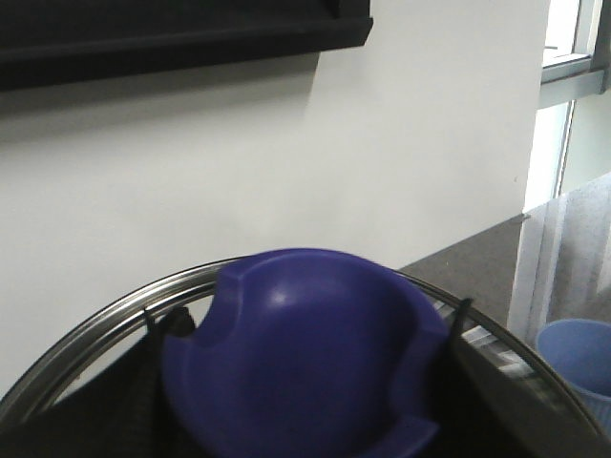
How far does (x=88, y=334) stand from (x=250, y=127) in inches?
11.65

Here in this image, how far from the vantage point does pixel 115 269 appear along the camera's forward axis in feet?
1.364

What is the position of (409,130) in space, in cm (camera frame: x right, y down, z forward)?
(12.3, -9.5, 56.2)

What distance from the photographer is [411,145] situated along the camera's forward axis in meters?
0.572

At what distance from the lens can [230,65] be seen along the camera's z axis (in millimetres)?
417

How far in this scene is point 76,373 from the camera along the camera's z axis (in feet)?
0.594

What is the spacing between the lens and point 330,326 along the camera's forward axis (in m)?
0.115

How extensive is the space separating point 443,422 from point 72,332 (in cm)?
14.7

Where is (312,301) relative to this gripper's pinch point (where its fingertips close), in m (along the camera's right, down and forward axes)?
(0.002, -0.009, 0.004)

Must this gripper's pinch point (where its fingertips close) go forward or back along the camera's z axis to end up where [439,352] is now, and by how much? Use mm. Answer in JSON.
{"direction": "back", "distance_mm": 18}

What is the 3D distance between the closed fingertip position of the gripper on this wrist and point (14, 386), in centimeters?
12.1

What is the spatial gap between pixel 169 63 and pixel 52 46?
0.235ft

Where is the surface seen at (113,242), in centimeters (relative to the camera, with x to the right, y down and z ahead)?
(-16.6, 2.8, 40.7)

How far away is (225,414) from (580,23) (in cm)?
162.8

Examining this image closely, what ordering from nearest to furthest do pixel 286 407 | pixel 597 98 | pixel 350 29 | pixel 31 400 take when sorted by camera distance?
pixel 286 407 < pixel 31 400 < pixel 350 29 < pixel 597 98

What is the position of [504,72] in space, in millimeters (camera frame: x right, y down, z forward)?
(261, -180, 624)

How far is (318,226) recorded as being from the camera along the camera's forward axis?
0.533m

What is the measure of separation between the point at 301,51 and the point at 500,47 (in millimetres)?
344

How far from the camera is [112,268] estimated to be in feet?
1.358

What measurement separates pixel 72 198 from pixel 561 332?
0.395 m

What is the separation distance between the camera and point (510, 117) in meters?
0.663

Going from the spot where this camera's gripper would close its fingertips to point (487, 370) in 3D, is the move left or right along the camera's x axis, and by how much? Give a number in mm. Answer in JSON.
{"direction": "right", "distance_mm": 33}

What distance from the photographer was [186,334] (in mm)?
105

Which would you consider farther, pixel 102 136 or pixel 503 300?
pixel 503 300

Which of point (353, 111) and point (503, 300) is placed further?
point (503, 300)

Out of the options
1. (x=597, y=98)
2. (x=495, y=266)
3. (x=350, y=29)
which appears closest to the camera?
(x=350, y=29)

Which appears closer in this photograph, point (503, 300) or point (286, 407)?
point (286, 407)
